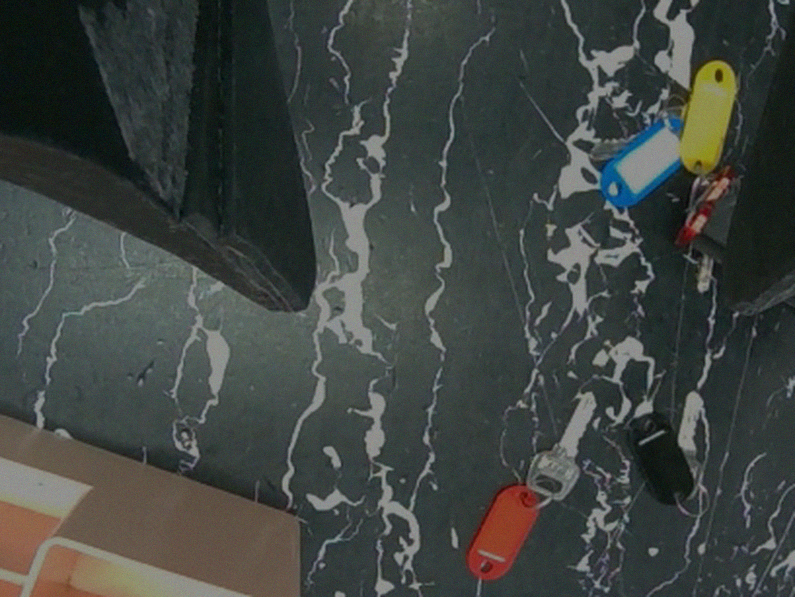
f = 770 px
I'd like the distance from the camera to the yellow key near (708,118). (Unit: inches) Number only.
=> 13.2
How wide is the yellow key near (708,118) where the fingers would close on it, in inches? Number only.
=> 0.8
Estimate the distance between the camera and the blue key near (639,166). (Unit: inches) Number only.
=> 13.2
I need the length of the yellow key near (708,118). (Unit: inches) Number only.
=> 2.0
